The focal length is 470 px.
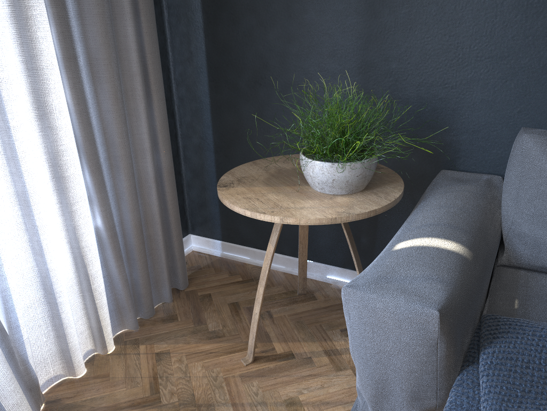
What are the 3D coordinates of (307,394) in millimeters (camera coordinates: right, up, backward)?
(107, -573, -1498)

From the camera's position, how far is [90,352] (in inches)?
66.6

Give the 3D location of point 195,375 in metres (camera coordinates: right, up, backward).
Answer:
(-0.26, -0.55, -1.59)

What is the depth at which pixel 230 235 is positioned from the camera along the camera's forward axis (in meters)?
2.28

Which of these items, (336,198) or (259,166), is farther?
(259,166)

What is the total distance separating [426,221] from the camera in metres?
1.24

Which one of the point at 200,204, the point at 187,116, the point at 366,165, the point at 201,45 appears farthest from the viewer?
the point at 200,204

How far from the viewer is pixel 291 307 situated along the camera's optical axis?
6.33 feet

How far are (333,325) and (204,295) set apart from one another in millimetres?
574

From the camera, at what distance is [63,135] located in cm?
139

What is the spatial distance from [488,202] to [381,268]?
57 centimetres

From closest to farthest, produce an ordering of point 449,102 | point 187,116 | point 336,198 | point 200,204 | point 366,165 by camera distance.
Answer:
point 366,165 < point 336,198 < point 449,102 < point 187,116 < point 200,204

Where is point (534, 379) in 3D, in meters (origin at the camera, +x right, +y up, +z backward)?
(0.51, -0.33, -0.93)

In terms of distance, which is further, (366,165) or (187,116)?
(187,116)

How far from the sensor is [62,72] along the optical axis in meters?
1.38

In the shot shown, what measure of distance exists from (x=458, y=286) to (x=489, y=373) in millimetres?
181

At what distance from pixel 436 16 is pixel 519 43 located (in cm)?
27

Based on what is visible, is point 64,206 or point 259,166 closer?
point 64,206

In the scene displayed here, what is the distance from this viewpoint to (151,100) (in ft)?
5.66

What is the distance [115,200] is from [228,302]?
63 centimetres

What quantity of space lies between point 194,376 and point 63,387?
43cm

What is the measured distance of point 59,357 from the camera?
61.4 inches

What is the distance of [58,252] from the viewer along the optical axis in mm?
1493
